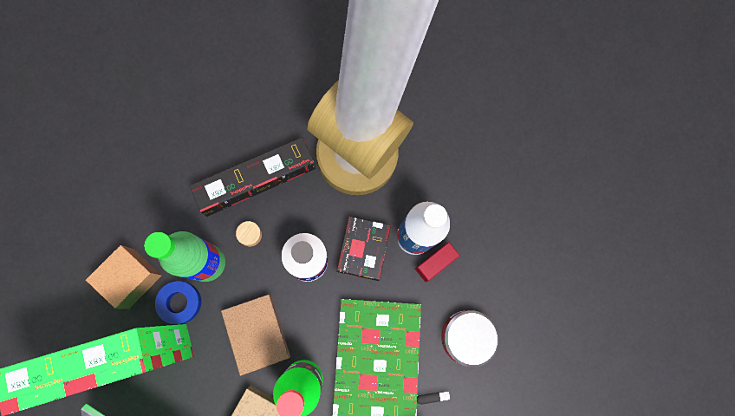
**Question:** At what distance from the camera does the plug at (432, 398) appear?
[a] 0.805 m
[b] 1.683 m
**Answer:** a

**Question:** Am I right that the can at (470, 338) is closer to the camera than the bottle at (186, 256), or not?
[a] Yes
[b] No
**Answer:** b

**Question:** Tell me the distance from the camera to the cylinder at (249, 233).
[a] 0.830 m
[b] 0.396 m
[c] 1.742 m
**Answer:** a

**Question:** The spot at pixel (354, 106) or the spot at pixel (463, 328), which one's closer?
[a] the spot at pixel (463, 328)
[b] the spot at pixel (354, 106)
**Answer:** b

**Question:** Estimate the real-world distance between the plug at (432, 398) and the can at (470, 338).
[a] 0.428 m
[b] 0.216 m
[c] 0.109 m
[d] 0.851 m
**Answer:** c

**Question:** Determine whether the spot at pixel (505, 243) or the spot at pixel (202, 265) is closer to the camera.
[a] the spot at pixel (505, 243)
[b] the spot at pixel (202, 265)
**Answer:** b

